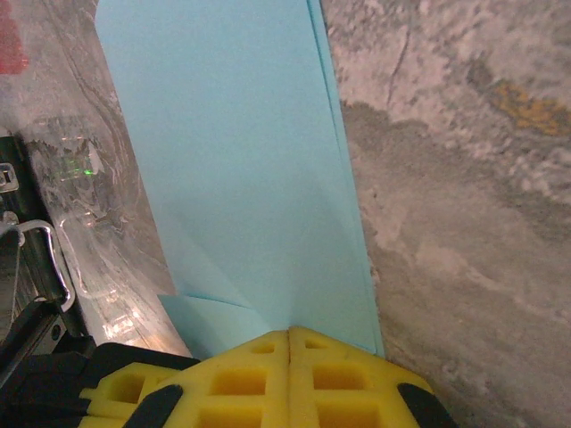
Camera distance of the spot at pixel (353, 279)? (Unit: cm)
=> 7.2 centimeters
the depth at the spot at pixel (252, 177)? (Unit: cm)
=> 8.6 centimeters
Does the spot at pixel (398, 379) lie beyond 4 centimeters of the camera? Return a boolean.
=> true
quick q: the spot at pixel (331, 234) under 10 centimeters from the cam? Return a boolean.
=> true
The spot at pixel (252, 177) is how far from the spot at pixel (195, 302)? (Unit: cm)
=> 7.0 centimeters
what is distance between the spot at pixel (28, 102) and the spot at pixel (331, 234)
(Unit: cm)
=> 31.1 centimeters
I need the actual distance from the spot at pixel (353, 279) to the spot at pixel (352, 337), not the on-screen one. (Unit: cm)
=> 1.5 centimeters
